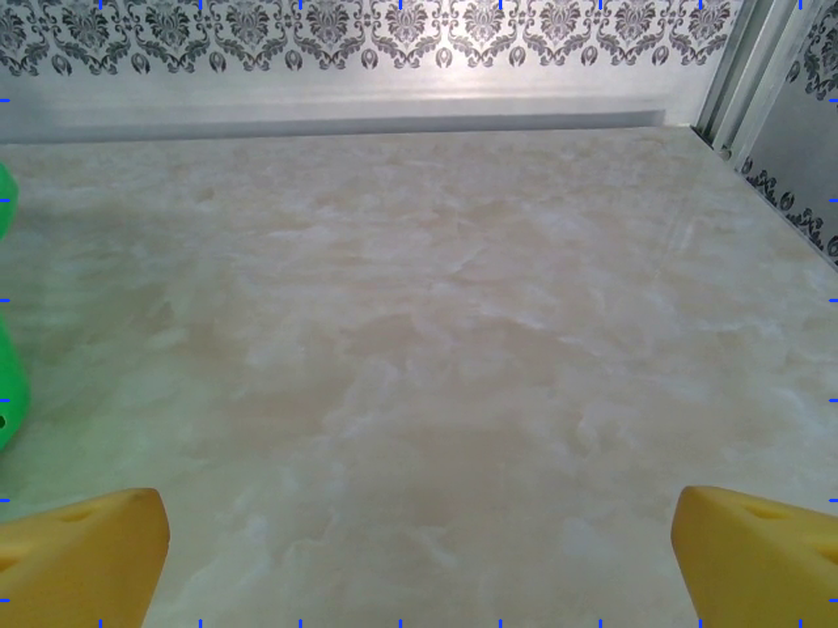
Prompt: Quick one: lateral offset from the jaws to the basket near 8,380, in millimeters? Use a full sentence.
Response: The horizontal offset in the image from the tool tip to the basket near 8,380 is 157 mm left.

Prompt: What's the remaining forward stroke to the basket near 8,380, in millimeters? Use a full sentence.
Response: For the fingertips to be even with the basket near 8,380, the arm must advance 97 mm.

